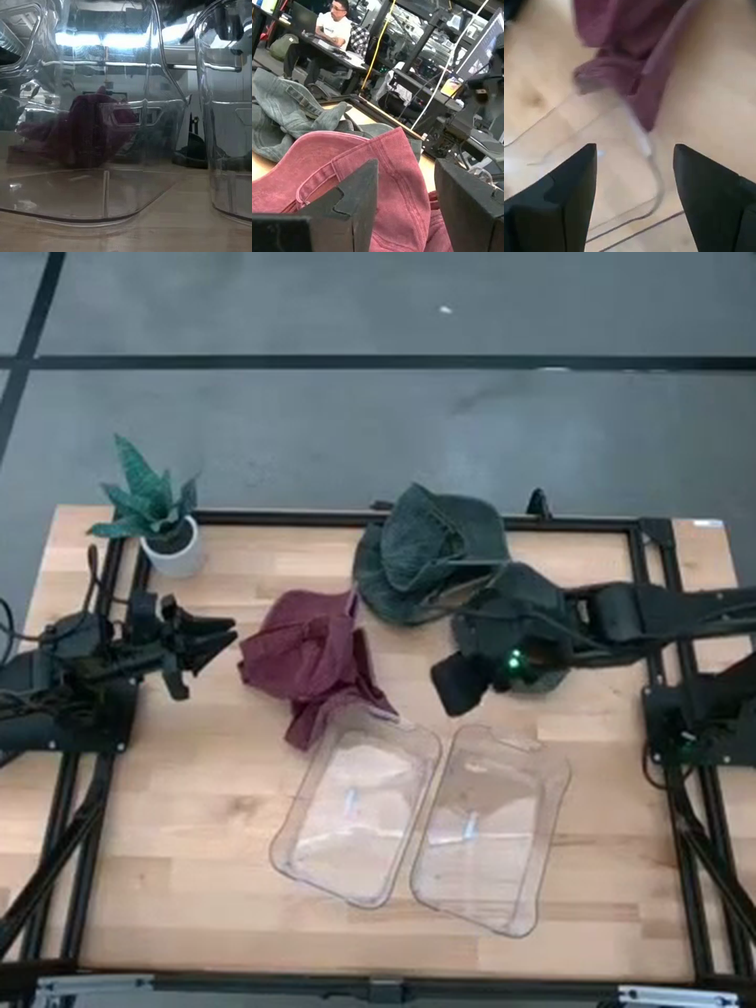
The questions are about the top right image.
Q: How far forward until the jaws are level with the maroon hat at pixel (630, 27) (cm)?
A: approx. 19.1 cm
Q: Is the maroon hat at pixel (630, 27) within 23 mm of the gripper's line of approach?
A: no
